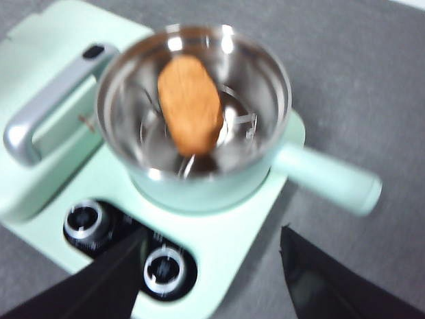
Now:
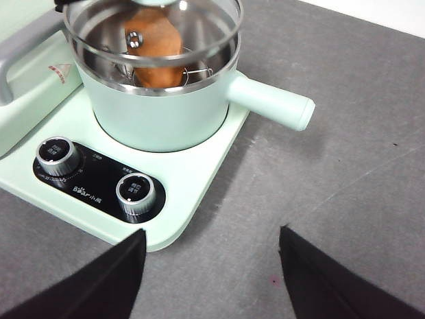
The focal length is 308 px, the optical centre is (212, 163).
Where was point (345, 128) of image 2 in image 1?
[415, 172]
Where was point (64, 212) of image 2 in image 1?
hidden
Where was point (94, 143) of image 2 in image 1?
[125, 203]
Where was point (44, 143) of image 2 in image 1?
[72, 209]
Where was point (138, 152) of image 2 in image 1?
[170, 216]
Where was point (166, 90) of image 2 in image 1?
[199, 177]
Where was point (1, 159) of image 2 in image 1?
[33, 219]
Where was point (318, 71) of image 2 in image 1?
[386, 91]
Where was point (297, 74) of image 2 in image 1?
[360, 96]
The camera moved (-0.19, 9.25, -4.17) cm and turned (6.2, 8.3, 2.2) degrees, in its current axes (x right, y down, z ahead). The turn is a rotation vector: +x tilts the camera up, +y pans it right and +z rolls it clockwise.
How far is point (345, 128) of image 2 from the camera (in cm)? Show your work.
Same point in image 1: (415, 172)
Lens distortion: small
Without the rotation = (415, 172) rotated by (-6.2, -8.3, -2.2) degrees = (358, 197)
Disparity in y = 197 - 128 = 69 px
Pixels from centre = 197 - 163 = 34 px
Depth = (focal length * move down - pixels from centre * move ahead) / disparity = (308 * 9.25 - 34 * (-4.17)) / 69 = (2849 - (-141.78)) / 69 = 2990.78 / 69 = 43.3 cm
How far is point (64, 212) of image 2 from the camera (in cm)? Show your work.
Same point in image 1: hidden, so can't triangulate
Estimated depth ≈ 27.6 cm
